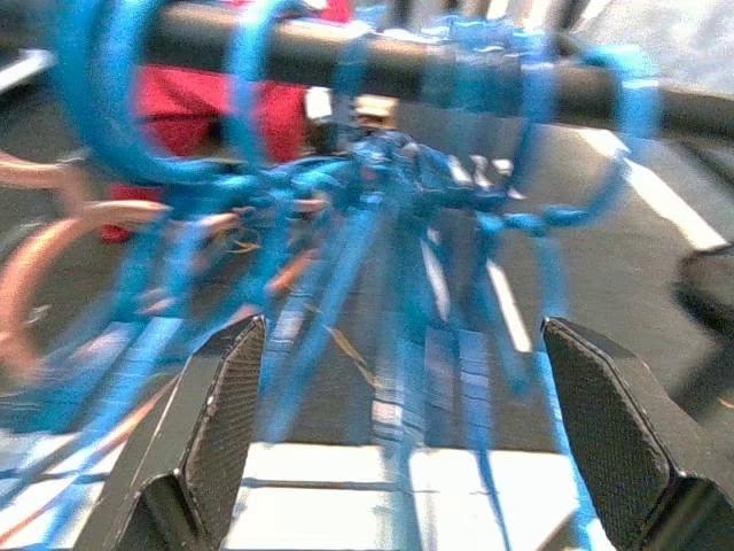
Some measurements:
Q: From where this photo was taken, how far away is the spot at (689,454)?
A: Roughly 6.8 cm.
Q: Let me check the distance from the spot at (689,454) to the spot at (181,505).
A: Roughly 7.6 cm.
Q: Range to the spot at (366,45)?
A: Roughly 15.2 cm.
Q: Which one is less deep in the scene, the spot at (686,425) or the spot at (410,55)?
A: The spot at (686,425).
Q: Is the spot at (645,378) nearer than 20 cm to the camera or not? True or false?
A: True.
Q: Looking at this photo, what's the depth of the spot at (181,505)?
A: Roughly 6.8 cm.
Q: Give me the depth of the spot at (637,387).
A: Roughly 7.9 cm.
